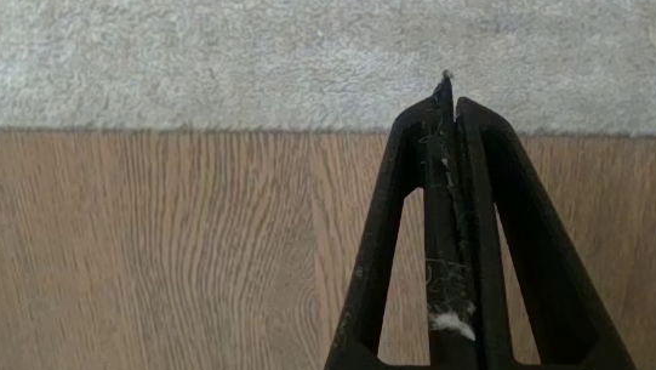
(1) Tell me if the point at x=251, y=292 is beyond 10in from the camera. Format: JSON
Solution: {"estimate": true}
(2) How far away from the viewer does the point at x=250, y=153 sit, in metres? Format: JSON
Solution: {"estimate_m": 0.51}
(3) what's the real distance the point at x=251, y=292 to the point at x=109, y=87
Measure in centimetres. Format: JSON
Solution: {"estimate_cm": 17}
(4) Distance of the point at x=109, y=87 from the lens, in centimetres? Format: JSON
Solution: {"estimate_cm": 49}
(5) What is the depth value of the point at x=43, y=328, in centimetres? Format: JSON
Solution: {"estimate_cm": 60}
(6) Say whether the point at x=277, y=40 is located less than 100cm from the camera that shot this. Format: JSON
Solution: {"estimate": true}
